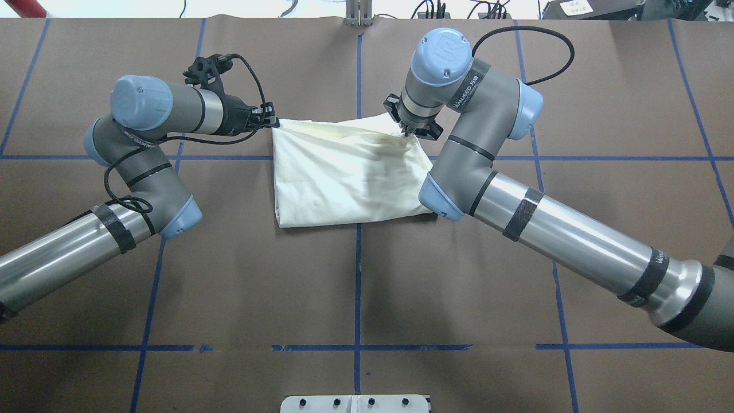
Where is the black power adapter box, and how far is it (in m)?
(554, 10), 1.122 m
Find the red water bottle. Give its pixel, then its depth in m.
(24, 8), 1.123 m
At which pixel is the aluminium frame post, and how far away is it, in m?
(358, 12), 0.995 m
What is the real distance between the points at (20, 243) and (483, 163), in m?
0.917
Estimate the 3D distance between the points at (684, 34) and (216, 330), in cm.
132.2
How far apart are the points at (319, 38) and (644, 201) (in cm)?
84.9
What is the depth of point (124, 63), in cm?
98.3
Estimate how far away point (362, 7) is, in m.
0.979
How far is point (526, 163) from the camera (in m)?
0.898
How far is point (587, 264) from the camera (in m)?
0.513
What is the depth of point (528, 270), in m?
0.816
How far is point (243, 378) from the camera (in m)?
0.736
